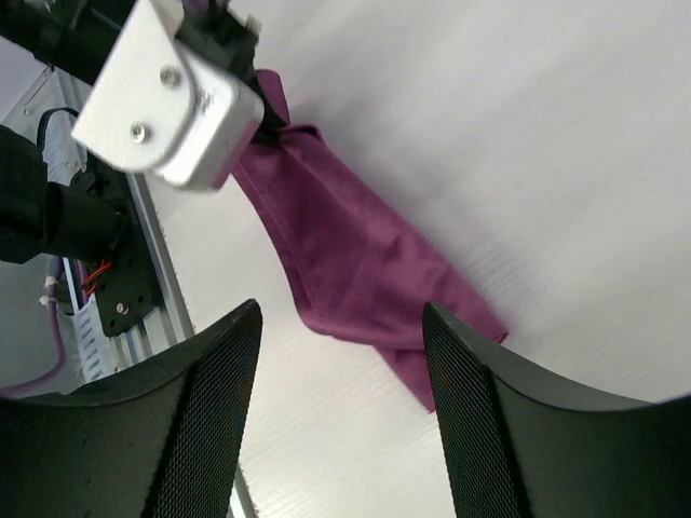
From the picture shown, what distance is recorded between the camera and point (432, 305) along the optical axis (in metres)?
0.140

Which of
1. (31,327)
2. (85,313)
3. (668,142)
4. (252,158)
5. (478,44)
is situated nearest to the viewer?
(668,142)

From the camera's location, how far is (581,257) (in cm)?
22.2

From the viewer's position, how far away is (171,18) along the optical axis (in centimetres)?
13.0

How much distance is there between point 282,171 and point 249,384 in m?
0.205

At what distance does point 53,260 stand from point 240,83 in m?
0.419

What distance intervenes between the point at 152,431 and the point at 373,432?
21.3 cm

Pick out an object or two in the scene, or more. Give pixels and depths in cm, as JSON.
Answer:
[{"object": "napkin", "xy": [356, 259], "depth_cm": 27.5}]

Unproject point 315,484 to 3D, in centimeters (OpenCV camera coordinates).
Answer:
(-2.0, 14.6, 27.0)

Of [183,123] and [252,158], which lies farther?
[252,158]

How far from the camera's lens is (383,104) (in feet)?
0.975

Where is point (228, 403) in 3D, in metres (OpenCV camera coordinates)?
(-0.030, 0.037, 0.108)

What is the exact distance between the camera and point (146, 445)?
2.57 inches

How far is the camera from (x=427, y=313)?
0.470 ft

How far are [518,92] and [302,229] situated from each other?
0.536 feet

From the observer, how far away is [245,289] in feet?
1.069

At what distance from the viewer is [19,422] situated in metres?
0.044

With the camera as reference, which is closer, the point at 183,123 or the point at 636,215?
the point at 183,123
